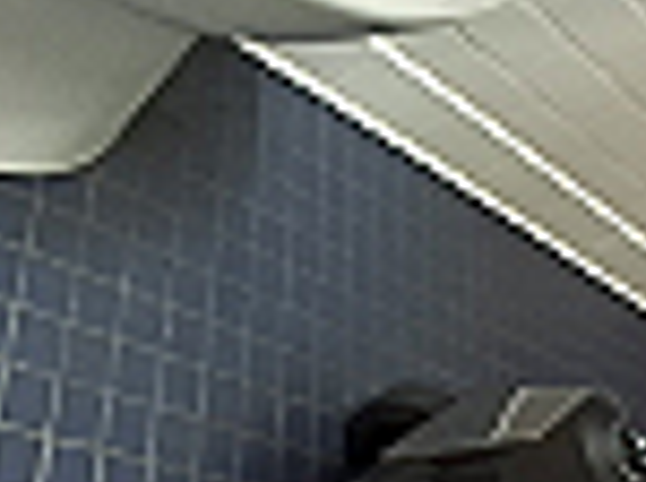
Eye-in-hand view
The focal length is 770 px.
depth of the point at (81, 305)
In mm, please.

690 millimeters

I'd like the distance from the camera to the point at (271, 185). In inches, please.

36.9 inches

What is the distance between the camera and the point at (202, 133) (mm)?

882 millimeters

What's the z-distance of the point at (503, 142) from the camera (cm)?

115.3 centimeters

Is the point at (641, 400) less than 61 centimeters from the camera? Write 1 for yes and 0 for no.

0

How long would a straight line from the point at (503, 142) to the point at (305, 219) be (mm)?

348 millimeters

